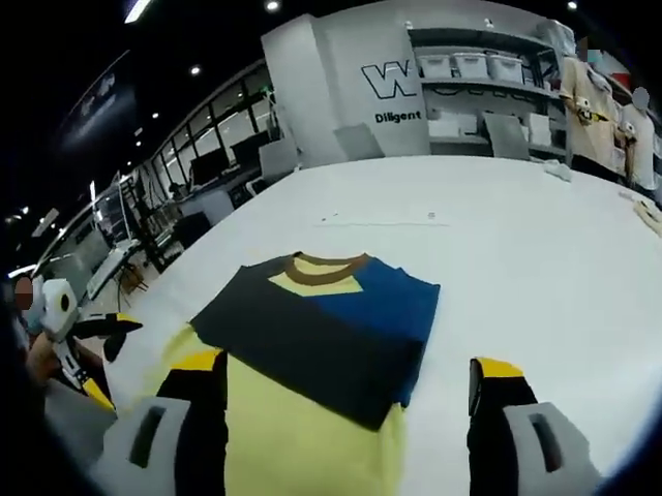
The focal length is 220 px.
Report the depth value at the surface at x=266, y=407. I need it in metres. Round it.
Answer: 0.17 m.
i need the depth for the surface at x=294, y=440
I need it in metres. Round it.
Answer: 0.14 m.
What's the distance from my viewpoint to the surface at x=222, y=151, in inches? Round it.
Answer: 97 in.
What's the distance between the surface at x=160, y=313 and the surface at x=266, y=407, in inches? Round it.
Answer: 14 in.
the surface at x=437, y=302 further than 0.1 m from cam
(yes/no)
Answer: Yes.
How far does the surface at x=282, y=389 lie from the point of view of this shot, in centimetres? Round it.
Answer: 18 cm.
